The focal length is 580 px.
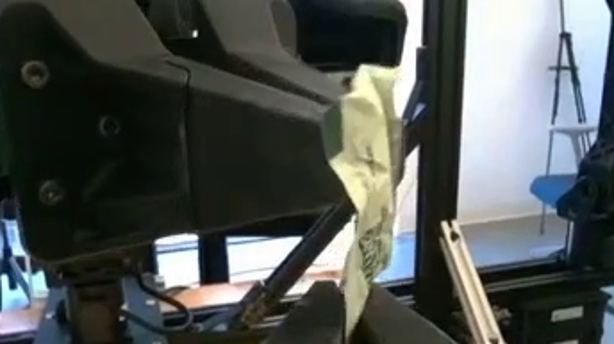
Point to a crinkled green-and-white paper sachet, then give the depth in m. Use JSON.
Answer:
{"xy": [366, 168], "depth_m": 0.088}

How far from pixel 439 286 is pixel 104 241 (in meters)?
0.567

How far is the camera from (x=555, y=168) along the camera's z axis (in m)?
3.472

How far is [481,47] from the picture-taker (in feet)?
10.815

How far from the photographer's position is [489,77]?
334.9 centimetres

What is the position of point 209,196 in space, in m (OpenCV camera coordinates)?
(-0.019, 0.005, 0.110)

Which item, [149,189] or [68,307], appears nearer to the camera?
[149,189]

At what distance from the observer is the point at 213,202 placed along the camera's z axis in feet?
0.360

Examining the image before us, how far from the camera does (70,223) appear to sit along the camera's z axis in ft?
0.403

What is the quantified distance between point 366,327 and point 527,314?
65.9 centimetres

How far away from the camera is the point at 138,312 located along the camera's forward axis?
0.600 m

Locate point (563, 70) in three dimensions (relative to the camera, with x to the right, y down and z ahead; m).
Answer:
(1.475, -0.582, 3.399)

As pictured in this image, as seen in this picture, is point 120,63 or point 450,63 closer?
point 120,63

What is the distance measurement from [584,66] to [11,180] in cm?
374.7

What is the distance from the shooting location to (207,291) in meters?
0.681

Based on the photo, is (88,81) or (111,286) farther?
(111,286)

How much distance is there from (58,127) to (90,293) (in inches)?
18.57

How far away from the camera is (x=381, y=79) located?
0.089 m
